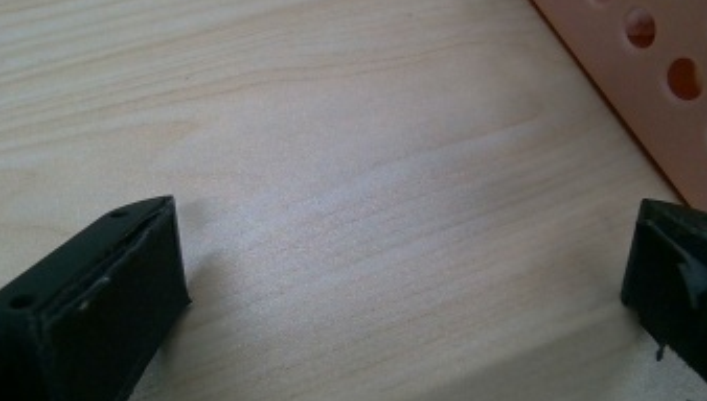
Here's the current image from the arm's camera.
Which object lies further away from the lens, point (352, 46) or point (111, 280)?
point (352, 46)
From the camera, how far is point (279, 337) (centimetres)? Roughly is fine.
9
Tell me how far it is between point (503, 305) and point (36, 151). [centimetres] Roughly is fine.
12
If you measured from the camera, would point (657, 326) or point (36, 151) be closer?
point (657, 326)
In terms of depth, which comes first from the camera: point (503, 305) or point (331, 51)?
point (503, 305)
